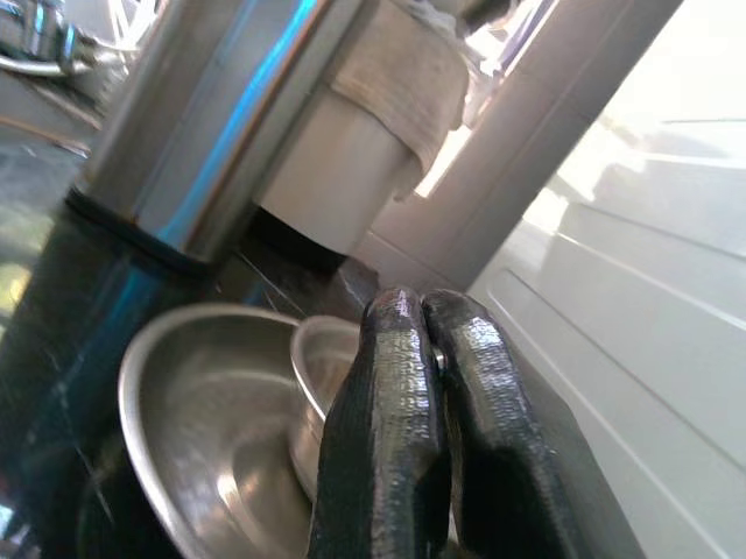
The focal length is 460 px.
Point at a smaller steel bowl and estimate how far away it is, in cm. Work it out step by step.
Location: (324, 342)
Opposite edges: (291, 460), (332, 317)
Apparent span = √((332 - 291)² + (460 - 317)²) = 149 px
Physical span ≈ 7.9 cm
Distance = focal length · physical span / apparent span = 460 · 7.9 / 149 = 24.4 cm
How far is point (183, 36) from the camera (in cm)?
29.8
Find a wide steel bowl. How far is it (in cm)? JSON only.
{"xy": [208, 387], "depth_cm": 21.2}
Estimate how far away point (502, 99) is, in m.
0.62
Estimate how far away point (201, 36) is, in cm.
29.8
